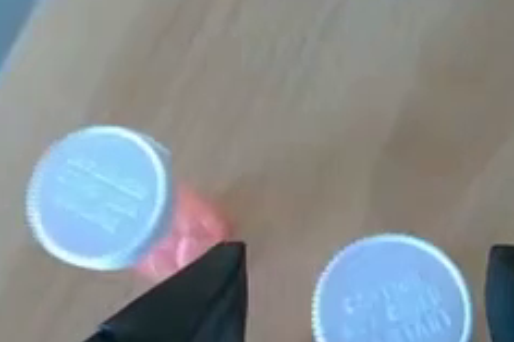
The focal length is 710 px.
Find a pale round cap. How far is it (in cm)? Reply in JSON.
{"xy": [390, 303], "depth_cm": 11.6}
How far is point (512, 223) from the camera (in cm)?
17.8
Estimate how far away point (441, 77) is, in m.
0.192
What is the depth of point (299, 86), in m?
0.197
